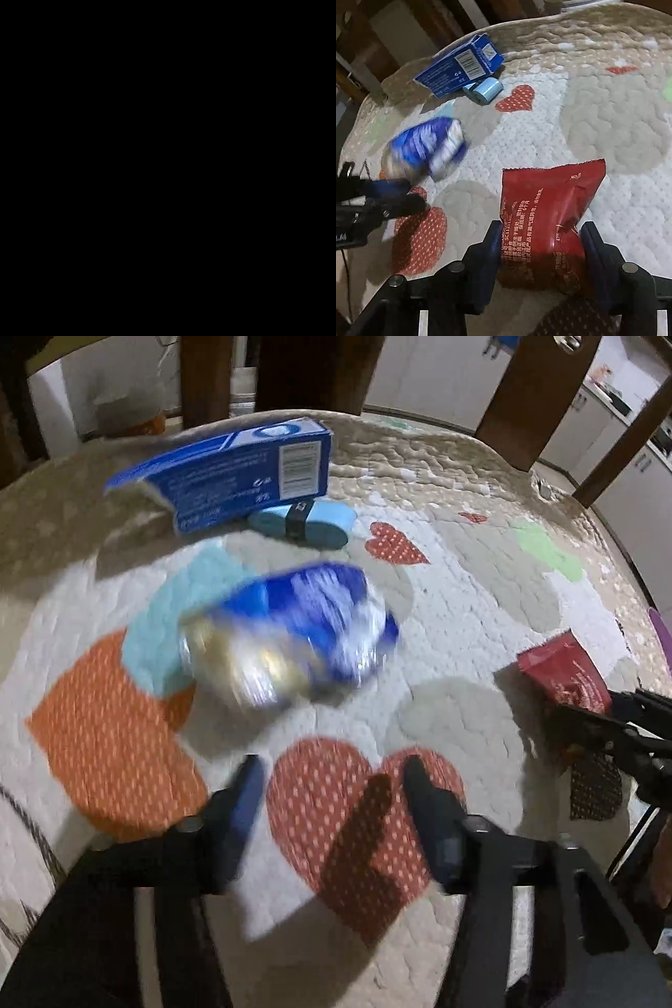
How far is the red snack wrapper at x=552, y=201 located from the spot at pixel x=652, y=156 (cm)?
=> approx. 8.0cm
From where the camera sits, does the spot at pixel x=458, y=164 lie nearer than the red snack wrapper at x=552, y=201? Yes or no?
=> no
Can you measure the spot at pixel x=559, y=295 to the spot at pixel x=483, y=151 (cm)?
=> approx. 13.4cm
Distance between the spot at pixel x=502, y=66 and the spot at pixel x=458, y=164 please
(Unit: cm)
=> approx. 14.4cm
